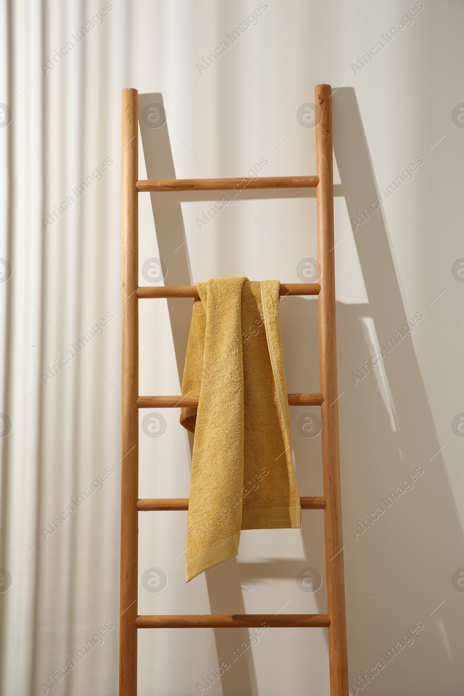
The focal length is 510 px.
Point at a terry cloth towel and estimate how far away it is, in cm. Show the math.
Location: (236, 420)
Endpoints: (234, 555), (238, 277)
Apparent size = √((238 − 234)² + (555 − 277)²) = 278 px
Physical size ≈ 57.3 cm
Depth = focal length × physical size ÷ apparent size = 510 × 57.3 ÷ 278 = 105.1 cm
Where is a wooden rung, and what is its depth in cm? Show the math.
Location: (234, 621)
Endpoints: (135, 622), (329, 621)
Apparent size = √((329 − 135)² + (622 − 621)²) = 194 px
Physical size ≈ 39.9 cm
Depth = focal length × physical size ÷ apparent size = 510 × 39.9 ÷ 194 = 104.9 cm
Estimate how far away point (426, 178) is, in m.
1.195
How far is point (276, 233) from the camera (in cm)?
118.5
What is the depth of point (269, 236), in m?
1.185
